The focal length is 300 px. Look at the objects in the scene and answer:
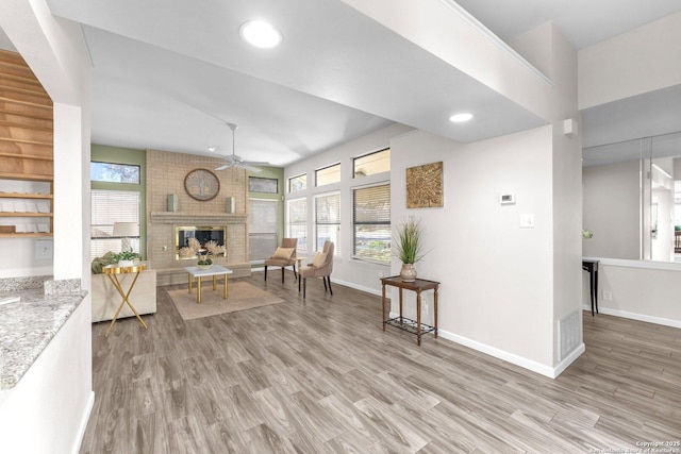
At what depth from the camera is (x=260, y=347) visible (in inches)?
121

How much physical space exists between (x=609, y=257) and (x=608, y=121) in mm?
1998

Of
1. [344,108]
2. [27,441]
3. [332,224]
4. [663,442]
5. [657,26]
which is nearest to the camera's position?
[27,441]

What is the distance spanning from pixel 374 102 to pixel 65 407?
2.48 meters

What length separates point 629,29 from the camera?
255 centimetres

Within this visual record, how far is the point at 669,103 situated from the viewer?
9.26ft

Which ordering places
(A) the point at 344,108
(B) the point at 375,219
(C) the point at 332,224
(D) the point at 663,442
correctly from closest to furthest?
1. (D) the point at 663,442
2. (A) the point at 344,108
3. (B) the point at 375,219
4. (C) the point at 332,224

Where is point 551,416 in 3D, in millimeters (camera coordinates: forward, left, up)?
(2000, -1421, -1274)

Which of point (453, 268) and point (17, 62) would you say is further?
point (453, 268)

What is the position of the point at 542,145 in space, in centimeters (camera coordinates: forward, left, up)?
(256, -174, 71)

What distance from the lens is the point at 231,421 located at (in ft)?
6.35

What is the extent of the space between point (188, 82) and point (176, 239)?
4.21 meters

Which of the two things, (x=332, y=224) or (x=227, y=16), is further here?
(x=332, y=224)

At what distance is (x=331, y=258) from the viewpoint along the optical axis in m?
5.32

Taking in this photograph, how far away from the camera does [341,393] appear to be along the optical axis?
7.36 ft

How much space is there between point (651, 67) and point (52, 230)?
4665 mm

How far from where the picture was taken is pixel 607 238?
4277mm

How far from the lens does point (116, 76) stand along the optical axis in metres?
3.22

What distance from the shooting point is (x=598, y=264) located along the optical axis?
13.9 ft

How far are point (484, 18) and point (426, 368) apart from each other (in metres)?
2.99

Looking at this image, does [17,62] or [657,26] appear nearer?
[17,62]

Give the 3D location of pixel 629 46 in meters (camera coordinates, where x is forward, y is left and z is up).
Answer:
(2.60, -2.52, 1.58)

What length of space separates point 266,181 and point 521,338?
689 cm
